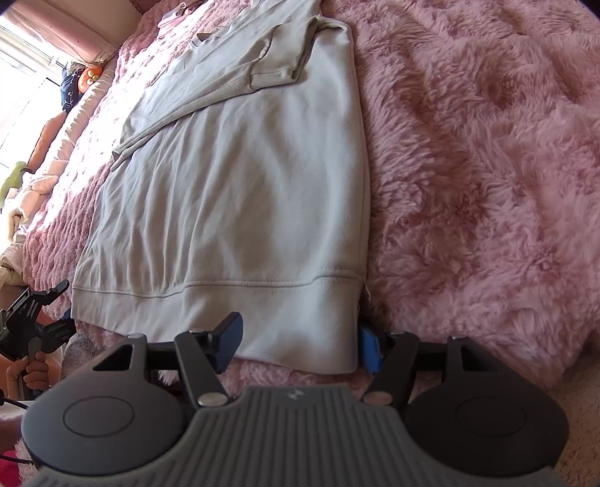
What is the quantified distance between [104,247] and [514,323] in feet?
1.424

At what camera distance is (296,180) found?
18.3cm

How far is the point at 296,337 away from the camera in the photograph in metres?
0.149

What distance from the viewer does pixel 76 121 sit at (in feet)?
3.492

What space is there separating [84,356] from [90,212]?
271mm

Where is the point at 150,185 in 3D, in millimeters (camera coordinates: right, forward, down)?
(-179, 304, -80)

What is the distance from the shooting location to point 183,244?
0.746ft

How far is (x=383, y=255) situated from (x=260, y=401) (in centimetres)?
10.1

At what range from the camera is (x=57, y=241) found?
0.597m

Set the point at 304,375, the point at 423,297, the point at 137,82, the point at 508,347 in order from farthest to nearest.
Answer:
the point at 137,82, the point at 304,375, the point at 423,297, the point at 508,347

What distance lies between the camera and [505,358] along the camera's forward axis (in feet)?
0.281

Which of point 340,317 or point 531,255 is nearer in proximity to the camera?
point 531,255

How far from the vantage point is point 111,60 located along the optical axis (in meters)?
1.219

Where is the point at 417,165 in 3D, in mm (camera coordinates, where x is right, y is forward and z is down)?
(64, 134, -46)

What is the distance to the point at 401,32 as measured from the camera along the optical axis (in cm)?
17.5

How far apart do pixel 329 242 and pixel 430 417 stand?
0.363 ft

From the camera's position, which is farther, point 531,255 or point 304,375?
point 304,375
